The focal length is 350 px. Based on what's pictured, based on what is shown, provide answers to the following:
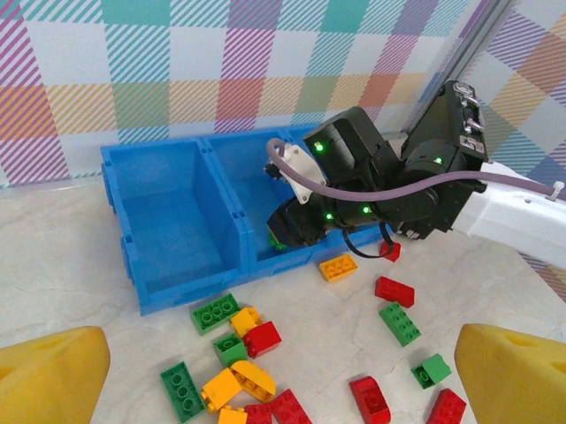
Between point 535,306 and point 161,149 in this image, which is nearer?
point 161,149

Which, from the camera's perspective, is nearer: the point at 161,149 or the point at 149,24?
the point at 149,24

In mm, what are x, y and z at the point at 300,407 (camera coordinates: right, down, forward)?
(28, 246, 436)

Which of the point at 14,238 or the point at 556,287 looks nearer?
the point at 14,238

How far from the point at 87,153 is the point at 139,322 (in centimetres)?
31.2

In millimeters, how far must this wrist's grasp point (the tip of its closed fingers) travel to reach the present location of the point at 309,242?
357

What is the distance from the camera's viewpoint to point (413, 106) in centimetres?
92.6

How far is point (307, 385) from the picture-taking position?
475 mm

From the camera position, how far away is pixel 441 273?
0.67 meters

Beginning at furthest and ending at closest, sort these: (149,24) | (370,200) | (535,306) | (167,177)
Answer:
(535,306) > (167,177) > (149,24) > (370,200)

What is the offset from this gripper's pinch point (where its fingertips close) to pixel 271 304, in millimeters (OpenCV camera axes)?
(-12, 106, 446)

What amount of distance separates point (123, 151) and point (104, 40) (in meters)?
0.15

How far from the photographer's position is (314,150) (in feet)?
1.18

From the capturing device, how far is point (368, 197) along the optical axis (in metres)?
0.33

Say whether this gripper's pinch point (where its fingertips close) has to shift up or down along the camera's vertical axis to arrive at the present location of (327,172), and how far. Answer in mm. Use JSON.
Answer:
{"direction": "up", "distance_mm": 78}

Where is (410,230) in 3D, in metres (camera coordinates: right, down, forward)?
(0.258, 0.034, 0.673)

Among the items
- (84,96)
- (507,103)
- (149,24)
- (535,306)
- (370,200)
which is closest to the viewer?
(370,200)

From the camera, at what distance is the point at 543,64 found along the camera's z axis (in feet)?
2.33

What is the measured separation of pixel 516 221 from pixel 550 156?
59.0 cm

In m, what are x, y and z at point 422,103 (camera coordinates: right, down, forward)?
(0.390, -0.297, 0.934)

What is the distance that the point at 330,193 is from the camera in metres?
0.34

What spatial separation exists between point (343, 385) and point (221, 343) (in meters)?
0.18

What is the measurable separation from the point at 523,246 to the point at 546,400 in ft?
0.95

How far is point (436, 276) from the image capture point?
0.66m

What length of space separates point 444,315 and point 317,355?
255 mm

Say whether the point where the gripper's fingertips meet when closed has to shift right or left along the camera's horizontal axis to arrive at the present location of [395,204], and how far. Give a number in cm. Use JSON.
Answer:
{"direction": "right", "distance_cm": 11.0}

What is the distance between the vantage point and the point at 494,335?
0.08 m
